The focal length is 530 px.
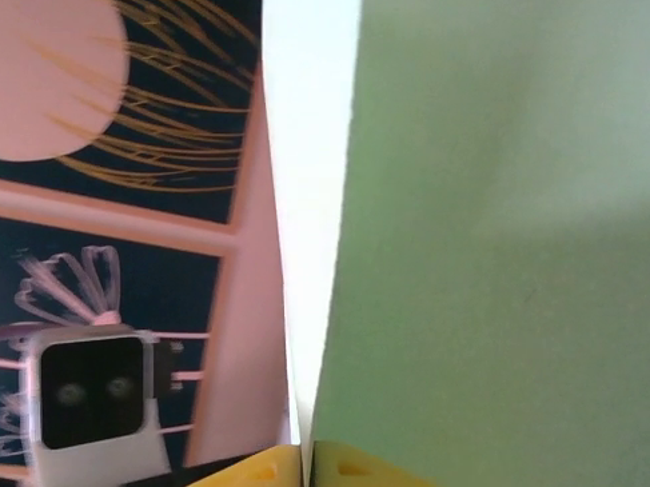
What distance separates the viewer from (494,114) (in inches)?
8.33

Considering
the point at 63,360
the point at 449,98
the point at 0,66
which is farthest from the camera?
the point at 0,66

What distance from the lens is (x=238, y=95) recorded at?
27.66 inches

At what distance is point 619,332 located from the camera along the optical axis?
7.10 inches

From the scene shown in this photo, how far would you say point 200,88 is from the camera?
68.9cm

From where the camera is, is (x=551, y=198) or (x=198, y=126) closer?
(x=551, y=198)

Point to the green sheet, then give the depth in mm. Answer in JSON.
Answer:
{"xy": [511, 220], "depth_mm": 199}

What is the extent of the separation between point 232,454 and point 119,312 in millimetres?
246

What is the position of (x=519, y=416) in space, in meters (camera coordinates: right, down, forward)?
(0.067, 0.060, 0.180)

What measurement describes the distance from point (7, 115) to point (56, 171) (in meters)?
0.09

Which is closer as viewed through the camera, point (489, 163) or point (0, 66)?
point (489, 163)

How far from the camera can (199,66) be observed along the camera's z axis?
2.258 ft

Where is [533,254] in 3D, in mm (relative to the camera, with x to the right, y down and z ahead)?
(75, 4, 194)

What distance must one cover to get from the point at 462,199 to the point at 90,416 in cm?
16.6

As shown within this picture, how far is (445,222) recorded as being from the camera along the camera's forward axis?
0.20m

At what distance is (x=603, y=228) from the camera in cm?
19.1

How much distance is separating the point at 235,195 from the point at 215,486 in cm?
64.6

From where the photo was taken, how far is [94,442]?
7.77 inches
